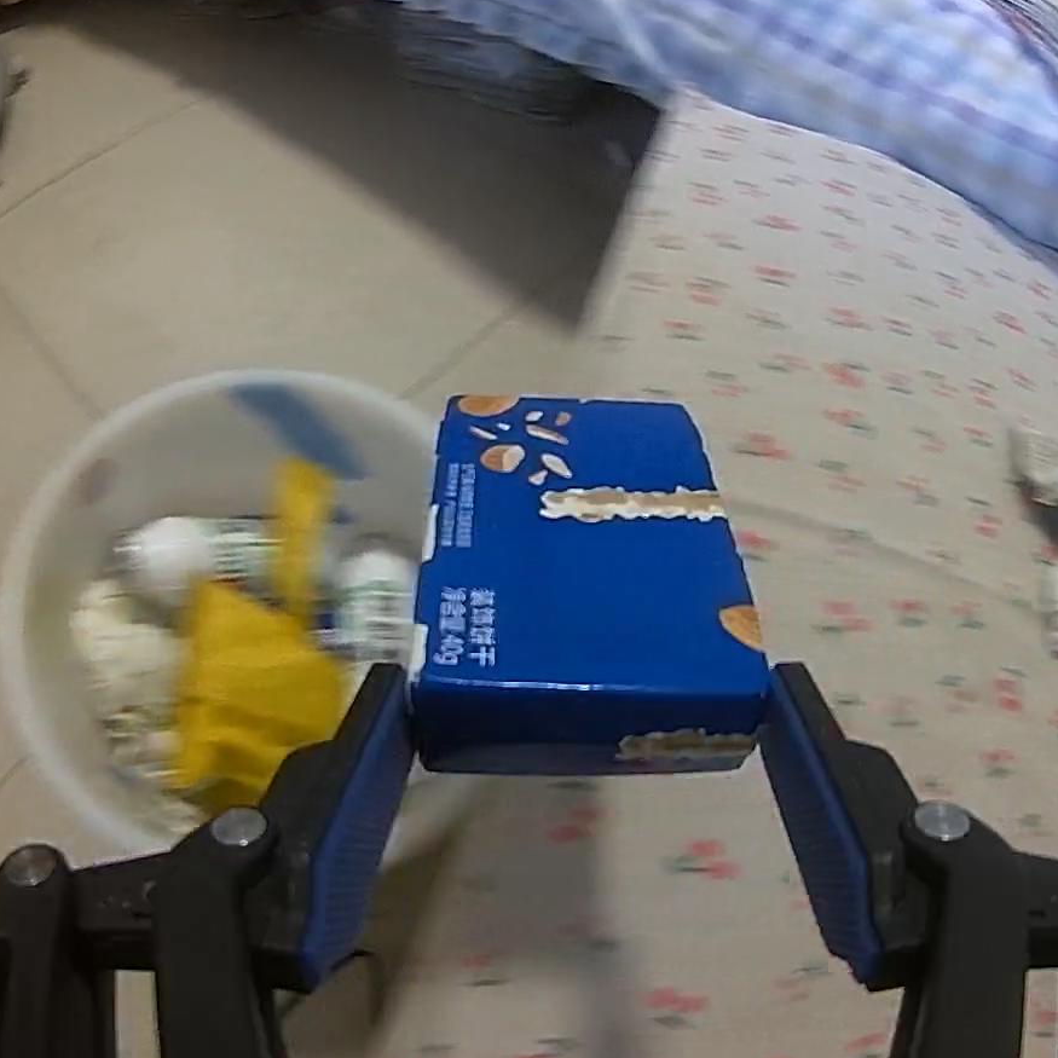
how wide would u say the blue snack box at (585, 567) is
Use a full sentence.
Answer:
Edge to edge, the blue snack box at (585, 567) spans 5.9cm.
Distance of the blue snack box at (585, 567) from the lens? Use a full sentence.
Answer:
Looking through the camera, the blue snack box at (585, 567) is about 13.3cm away.
how far the blue snack box at (585, 567) from the white trash bin at (48, 580)
Use a full sentence.
Answer:
In the real scene, the blue snack box at (585, 567) and the white trash bin at (48, 580) are separated by 20.8cm, point to point.
